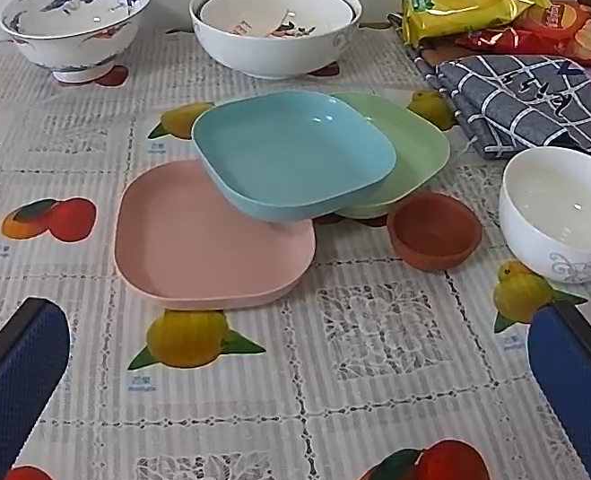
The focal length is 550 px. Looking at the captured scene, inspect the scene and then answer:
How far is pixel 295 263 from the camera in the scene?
38.6cm

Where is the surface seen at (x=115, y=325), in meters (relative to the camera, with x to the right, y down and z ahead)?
(-0.123, 0.061, 0.363)

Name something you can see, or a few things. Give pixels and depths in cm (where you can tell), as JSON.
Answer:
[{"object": "green plate", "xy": [404, 137]}, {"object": "white bowl", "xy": [572, 208], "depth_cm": 42.3}, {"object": "folded cloth", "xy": [560, 107]}]

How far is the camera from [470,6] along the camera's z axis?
0.589m

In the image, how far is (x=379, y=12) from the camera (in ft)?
2.395

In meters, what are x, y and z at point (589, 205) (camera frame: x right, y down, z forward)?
(0.245, -0.021, 0.415)

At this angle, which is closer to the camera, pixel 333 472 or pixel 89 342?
pixel 333 472

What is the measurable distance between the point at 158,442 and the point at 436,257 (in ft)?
0.726

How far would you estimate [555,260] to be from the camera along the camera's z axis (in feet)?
1.177

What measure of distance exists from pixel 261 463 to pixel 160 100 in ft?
1.284

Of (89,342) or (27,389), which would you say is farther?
(89,342)

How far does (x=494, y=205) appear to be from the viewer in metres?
0.458

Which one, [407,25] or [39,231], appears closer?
[39,231]

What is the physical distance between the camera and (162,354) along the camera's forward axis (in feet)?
1.144

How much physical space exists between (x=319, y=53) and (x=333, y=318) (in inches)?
11.69

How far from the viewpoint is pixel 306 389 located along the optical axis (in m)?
0.338

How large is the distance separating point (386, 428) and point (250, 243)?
170 millimetres

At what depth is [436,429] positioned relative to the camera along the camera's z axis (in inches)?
12.52
